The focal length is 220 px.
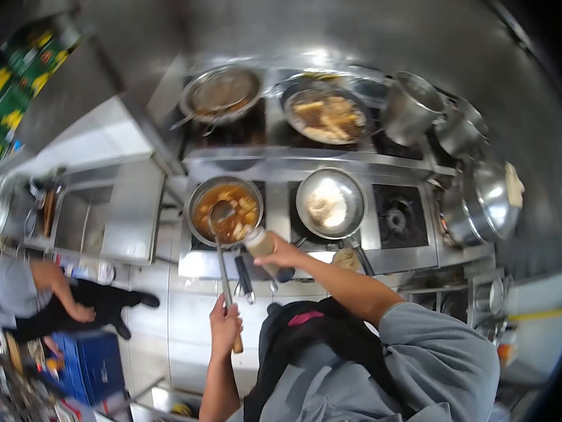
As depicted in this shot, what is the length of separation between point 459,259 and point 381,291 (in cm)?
89.1

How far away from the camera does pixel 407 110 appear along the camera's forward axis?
741mm

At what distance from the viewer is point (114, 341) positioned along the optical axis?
103.7cm

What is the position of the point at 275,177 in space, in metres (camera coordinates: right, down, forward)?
(-0.027, -0.157, 1.012)

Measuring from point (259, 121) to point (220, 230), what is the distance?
1.623 ft

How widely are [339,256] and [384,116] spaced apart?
664 millimetres

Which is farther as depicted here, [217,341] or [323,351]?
[217,341]

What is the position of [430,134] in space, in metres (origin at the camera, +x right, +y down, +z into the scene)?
(0.845, -0.427, 0.936)

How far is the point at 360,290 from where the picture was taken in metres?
0.43

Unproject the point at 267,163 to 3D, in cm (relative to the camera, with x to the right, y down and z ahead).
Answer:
(-5.9, -22.2, 98.8)

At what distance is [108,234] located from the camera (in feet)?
2.33

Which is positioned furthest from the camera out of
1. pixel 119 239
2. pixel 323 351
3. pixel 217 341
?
pixel 119 239

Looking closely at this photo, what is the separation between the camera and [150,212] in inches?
28.90

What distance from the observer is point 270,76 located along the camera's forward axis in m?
0.84

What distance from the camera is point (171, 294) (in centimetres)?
134.0

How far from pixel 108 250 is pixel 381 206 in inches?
48.31

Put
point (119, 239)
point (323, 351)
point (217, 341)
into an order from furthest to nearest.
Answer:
point (119, 239)
point (217, 341)
point (323, 351)

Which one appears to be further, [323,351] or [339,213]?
[339,213]

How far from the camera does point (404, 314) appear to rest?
29.5cm

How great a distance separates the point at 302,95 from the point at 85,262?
204.6 centimetres

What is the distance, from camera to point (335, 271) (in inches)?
19.29

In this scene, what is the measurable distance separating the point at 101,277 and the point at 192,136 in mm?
1323
